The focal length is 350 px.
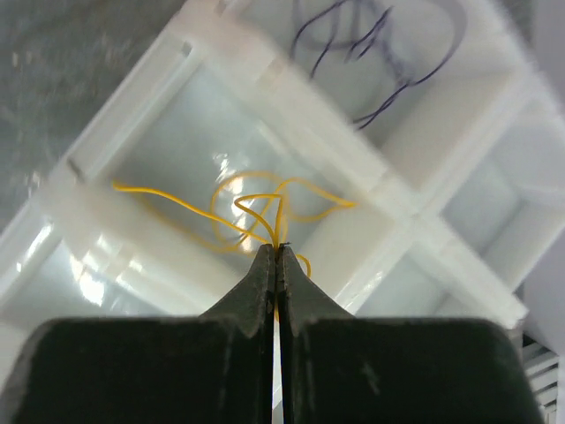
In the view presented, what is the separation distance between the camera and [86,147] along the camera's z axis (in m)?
0.191

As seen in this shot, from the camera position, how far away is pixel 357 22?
9.82 inches

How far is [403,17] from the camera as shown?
0.236 m

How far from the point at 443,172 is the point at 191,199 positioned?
171 millimetres

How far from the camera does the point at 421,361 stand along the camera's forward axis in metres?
0.032

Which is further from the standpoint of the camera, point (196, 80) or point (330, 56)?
point (330, 56)

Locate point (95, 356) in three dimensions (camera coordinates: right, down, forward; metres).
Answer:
(-0.017, 0.014, 0.032)

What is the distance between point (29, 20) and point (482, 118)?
0.916ft

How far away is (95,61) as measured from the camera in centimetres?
21.5

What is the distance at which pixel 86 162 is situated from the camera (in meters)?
0.189

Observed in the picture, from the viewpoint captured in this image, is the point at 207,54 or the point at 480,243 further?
the point at 480,243

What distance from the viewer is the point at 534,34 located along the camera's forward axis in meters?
0.303

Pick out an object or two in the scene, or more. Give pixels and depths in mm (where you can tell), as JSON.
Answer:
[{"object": "yellow cable", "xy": [257, 201]}, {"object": "white tray", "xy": [291, 132], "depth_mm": 198}, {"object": "dark purple cable", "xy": [376, 26]}]

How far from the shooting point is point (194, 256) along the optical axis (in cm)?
22.6

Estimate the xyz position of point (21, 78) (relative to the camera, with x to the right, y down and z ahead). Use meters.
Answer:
(-0.157, -0.081, 0.207)

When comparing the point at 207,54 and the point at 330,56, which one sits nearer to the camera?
the point at 207,54

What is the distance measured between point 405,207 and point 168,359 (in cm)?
20.1

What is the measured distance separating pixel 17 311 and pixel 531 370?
535 mm
